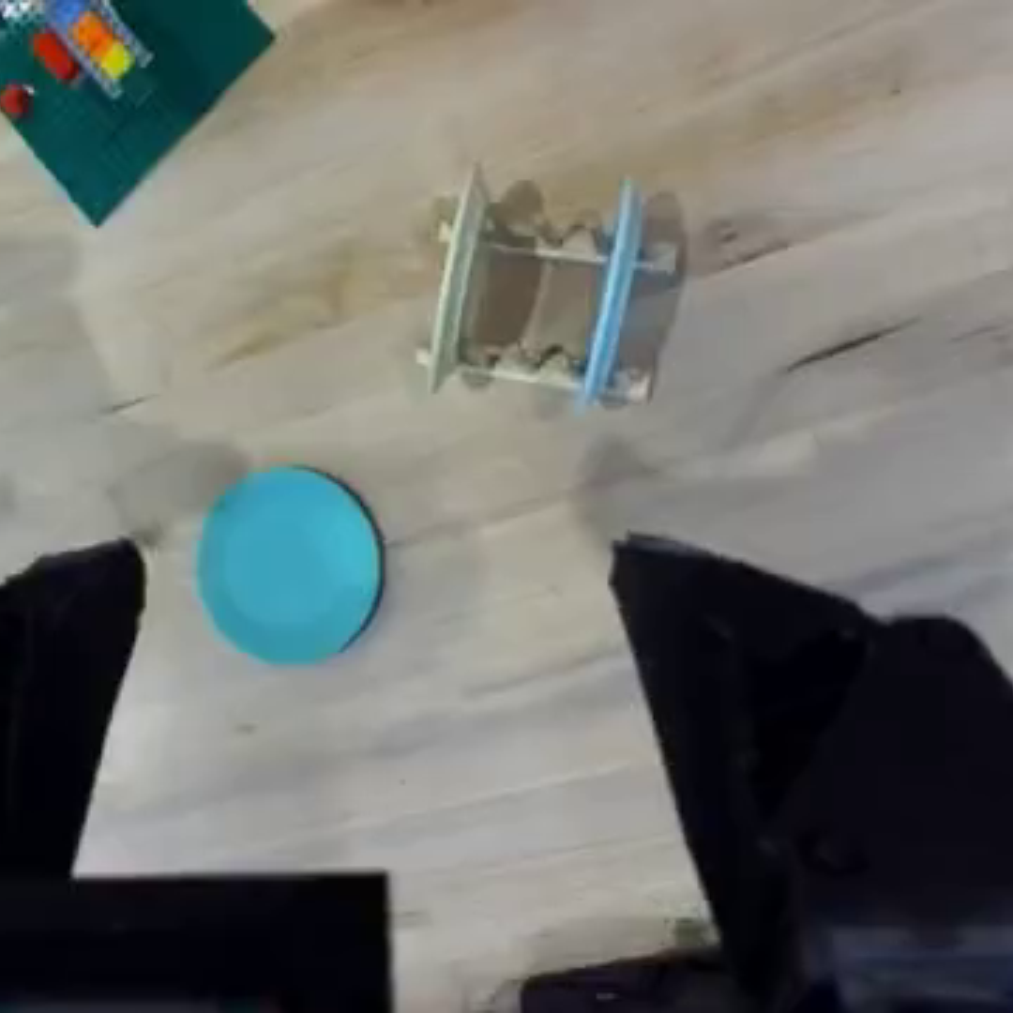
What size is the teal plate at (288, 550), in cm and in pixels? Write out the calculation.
Physical size ≈ 11.3 cm
Opposite edges: (289, 468), (289, 662)
Size in the image = 662 - 468 = 194 px
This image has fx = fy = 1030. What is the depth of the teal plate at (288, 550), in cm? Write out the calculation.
Depth = focal length · physical size / size in the image = 1030 · 11.3 / 194 = 60.0 cm
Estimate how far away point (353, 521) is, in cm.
58.8
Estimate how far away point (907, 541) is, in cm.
50.9
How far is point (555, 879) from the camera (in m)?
0.559
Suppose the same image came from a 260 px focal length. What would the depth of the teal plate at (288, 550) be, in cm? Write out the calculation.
Depth = focal length · physical size / size in the image = 260 · 11.3 / 194 = 15.1 cm
